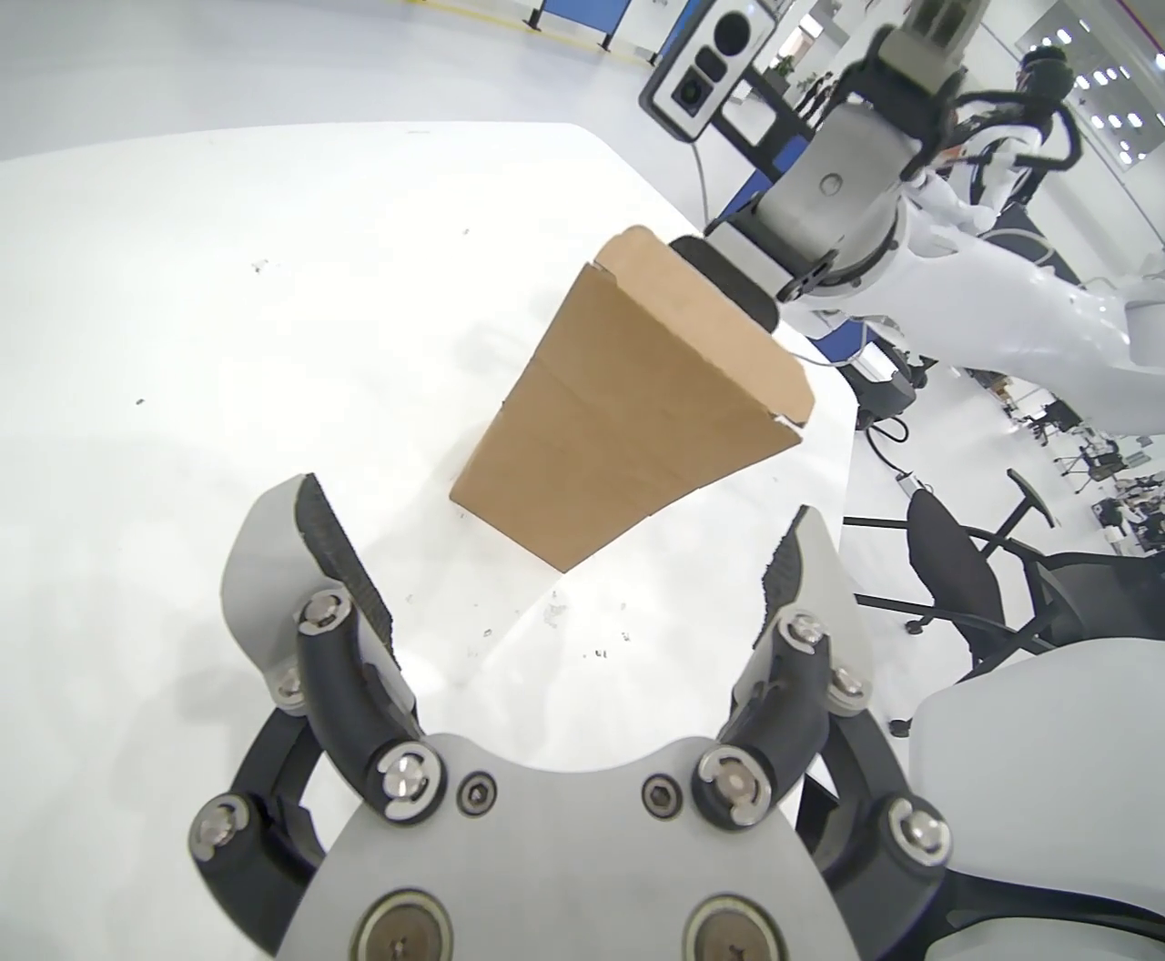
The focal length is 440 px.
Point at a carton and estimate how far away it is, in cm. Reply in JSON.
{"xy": [628, 419], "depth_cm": 14.9}
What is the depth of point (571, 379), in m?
0.146
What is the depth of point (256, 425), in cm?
20.7
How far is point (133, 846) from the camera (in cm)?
12.2
